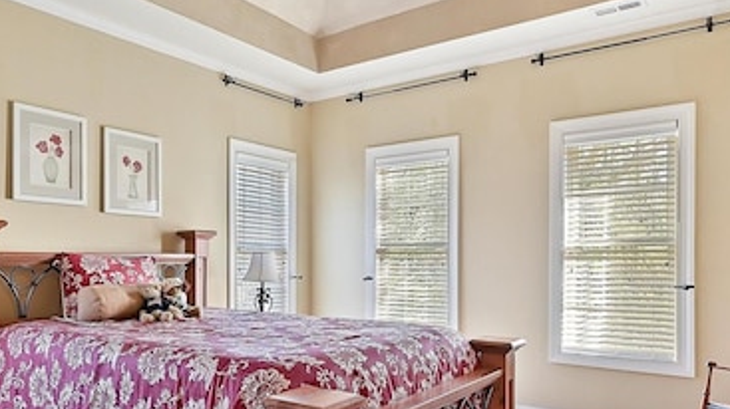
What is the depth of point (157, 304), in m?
3.520
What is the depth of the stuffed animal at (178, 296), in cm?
371.5
